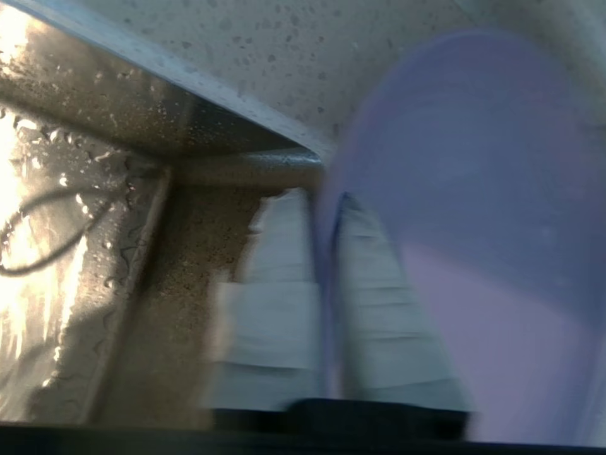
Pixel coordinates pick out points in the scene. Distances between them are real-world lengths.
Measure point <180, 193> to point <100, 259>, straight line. About 0.094 m
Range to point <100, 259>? About 0.334 m
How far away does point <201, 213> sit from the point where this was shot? About 0.279 m
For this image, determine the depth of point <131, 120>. About 0.237 m
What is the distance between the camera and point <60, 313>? About 0.322 m
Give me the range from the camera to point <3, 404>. About 0.311 m
